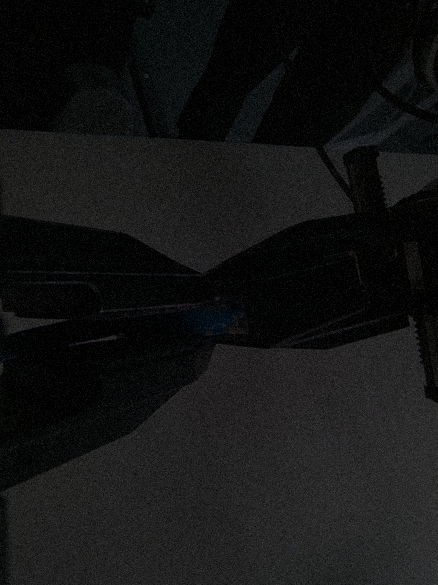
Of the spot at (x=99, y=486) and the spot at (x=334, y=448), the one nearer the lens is the spot at (x=99, y=486).
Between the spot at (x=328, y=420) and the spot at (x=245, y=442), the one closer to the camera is the spot at (x=245, y=442).
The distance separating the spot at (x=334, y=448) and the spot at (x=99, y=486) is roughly 6.3 inches.
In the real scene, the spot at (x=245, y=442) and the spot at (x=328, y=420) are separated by 2.9 inches, point to point.
